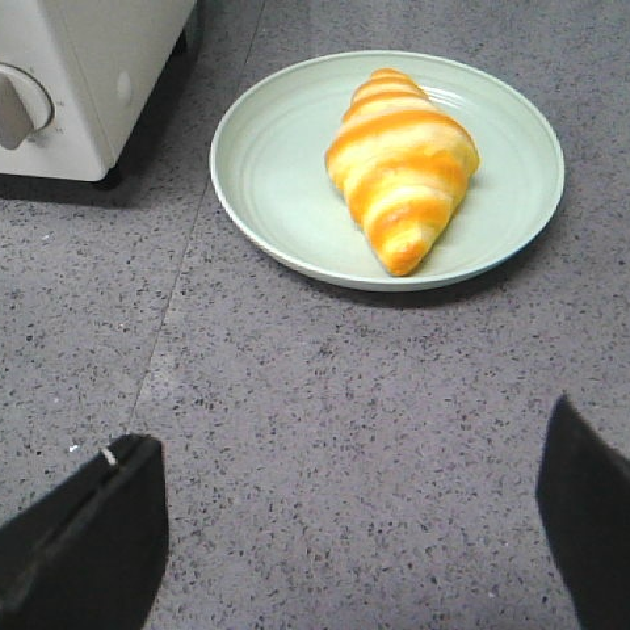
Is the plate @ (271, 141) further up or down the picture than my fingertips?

up

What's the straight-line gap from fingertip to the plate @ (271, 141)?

about 0.315 m

